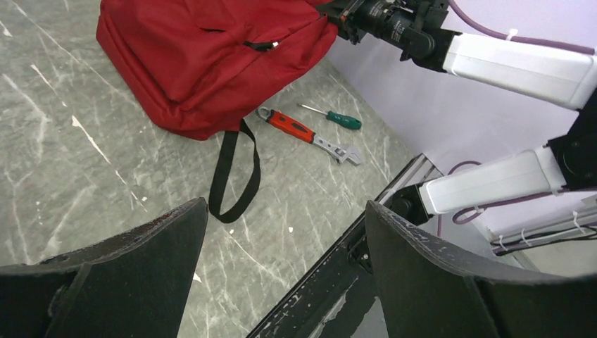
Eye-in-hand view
the bag at pixel (x=205, y=55) lateral offset from jaws: 5.1 inches left
lateral correction for the strap at pixel (x=227, y=217): left
the bag at pixel (x=205, y=55) z distance from camera: 17.3 inches
fingertip plane to the strap at pixel (x=227, y=217): 6.9 inches
